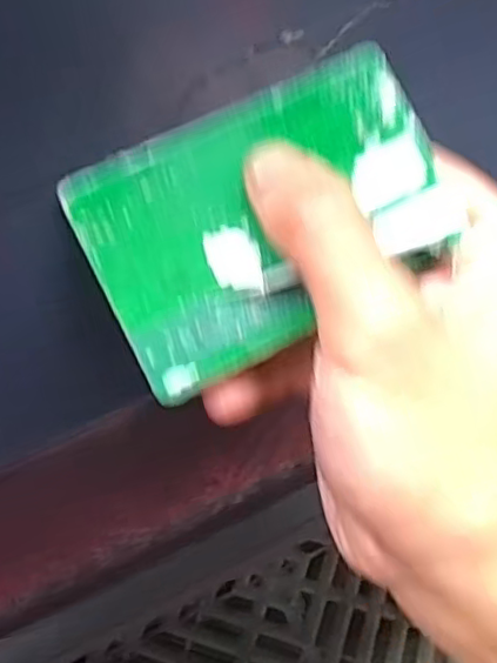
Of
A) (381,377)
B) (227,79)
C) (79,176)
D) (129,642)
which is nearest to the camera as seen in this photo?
(381,377)

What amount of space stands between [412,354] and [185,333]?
0.053 m

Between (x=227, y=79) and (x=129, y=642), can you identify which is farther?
(x=129, y=642)

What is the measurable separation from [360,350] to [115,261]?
0.200 feet

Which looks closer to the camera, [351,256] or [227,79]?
[351,256]

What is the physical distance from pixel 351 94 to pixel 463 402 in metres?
0.080

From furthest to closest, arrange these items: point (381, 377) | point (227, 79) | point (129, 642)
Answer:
point (129, 642), point (227, 79), point (381, 377)

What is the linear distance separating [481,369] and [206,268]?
66mm

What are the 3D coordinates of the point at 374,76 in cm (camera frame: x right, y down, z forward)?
(3.1, -6.2, 17.7)

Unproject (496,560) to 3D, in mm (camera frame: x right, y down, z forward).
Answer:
(51, 47, 153)

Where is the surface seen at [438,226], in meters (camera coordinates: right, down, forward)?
(0.046, -0.025, 0.176)

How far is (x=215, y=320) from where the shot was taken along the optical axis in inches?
6.83

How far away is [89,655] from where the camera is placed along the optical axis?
79.5 cm

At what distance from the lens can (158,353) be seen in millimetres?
170

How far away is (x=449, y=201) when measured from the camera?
0.582 feet

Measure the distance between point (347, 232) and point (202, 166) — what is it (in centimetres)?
4.1

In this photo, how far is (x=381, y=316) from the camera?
0.150 metres

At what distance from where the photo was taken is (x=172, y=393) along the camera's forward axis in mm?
169

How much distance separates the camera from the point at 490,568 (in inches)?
6.06

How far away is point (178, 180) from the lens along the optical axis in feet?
0.568

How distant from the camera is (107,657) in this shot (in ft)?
2.617

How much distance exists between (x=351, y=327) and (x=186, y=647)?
0.745 m

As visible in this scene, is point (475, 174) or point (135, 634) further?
point (135, 634)
